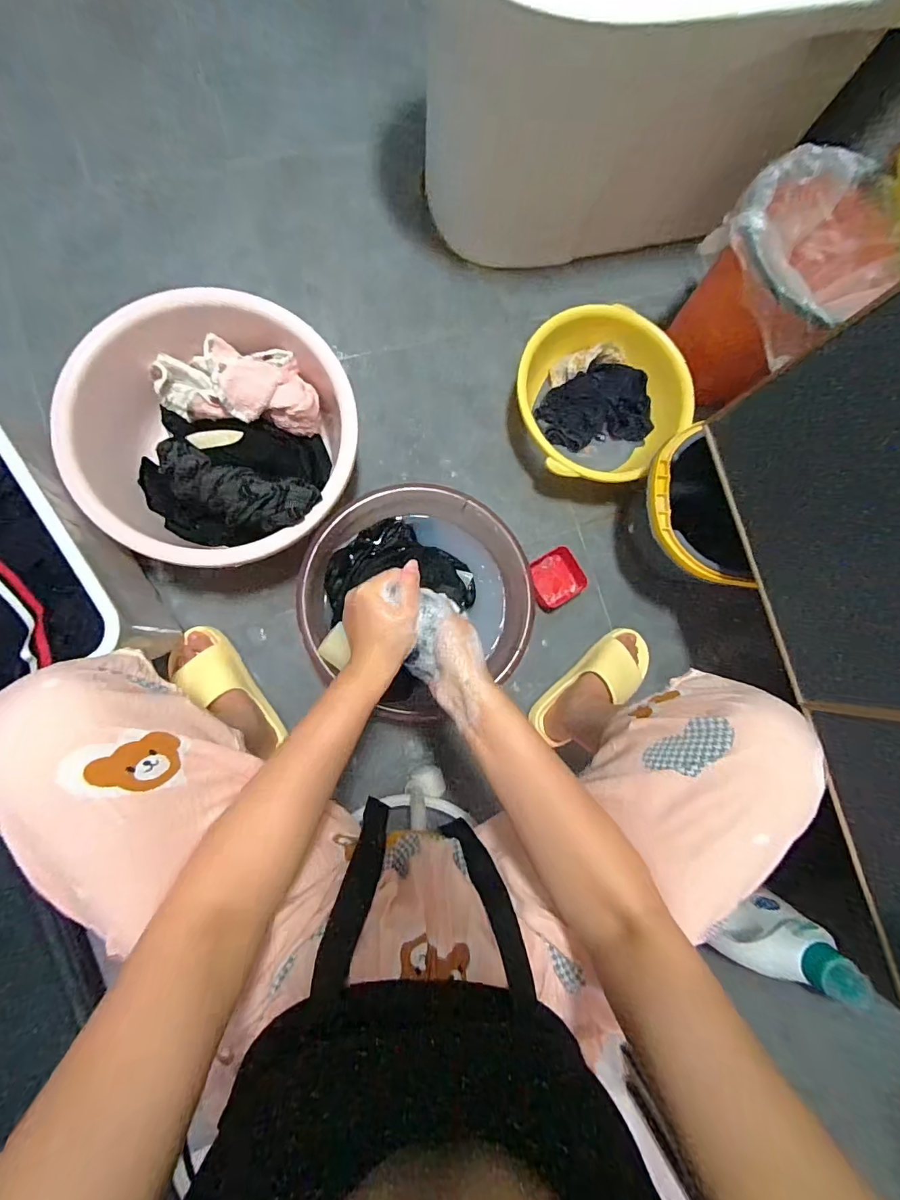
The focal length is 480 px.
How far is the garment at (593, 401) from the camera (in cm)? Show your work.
Opposite edges: (534, 409), (650, 409)
Real span ~ 21.1 cm
Span in the image = 650 - 534 = 116 px
Distance from the camera = focal length * real span / span in the image = 480 * 21.1 / 116 = 87.3 cm
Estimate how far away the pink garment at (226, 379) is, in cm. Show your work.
Opposite edges: (151, 374), (318, 395)
Real span ~ 25.3 cm
Span in the image = sqrt((318 - 151)**2 + (395 - 374)**2) = 168 px
Distance from the camera = focal length * real span / span in the image = 480 * 25.3 / 168 = 72.3 cm
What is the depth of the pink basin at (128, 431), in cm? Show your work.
Opposite edges: (49, 427), (358, 427)
Real span ~ 45.8 cm
Span in the image = 358 - 49 = 309 px
Distance from the camera = focal length * real span / span in the image = 480 * 45.8 / 309 = 71.1 cm
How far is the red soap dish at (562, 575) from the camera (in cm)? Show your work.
Opposite edges: (534, 596), (582, 568)
Real span ~ 9.9 cm
Span in the image = sqrt((582 - 534)**2 + (596 - 568)**2) = 56 px
Distance from the camera = focal length * real span / span in the image = 480 * 9.9 / 56 = 84.9 cm
